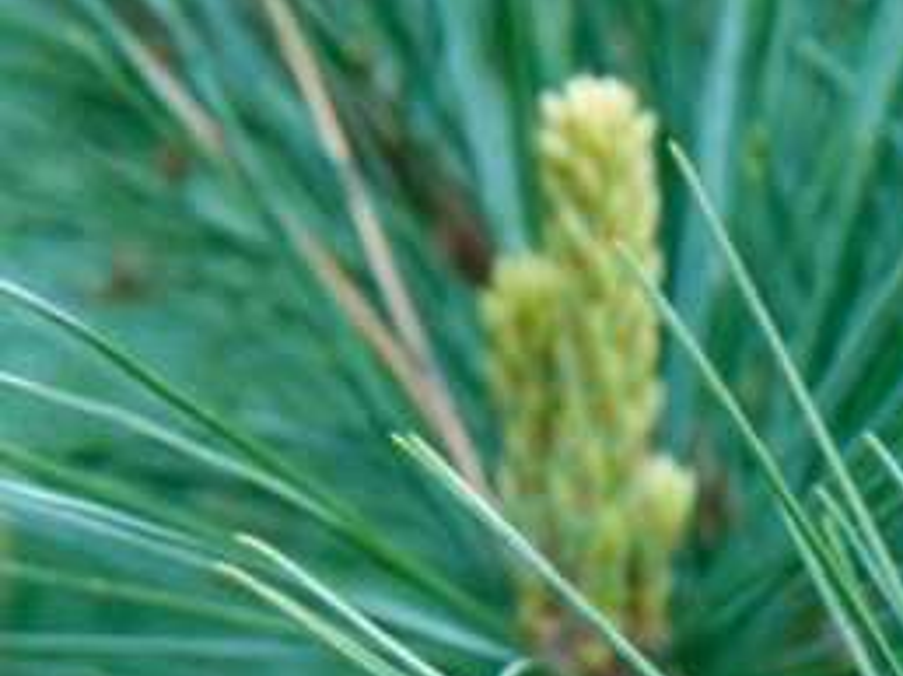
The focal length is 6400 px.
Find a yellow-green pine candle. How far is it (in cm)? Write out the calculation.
Location: (589, 373)
Edge pixels: (582, 78), (596, 667)
Size in the image = sqrt((596 - 582)^2 + (667 - 78)^2) = 589 px
Real size: about 4.3 cm
Depth = focal length * real size / size in the image = 6400 * 4.3 / 589 = 46.7 cm
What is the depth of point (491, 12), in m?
0.498
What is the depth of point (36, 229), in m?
0.519
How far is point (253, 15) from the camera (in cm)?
51.5
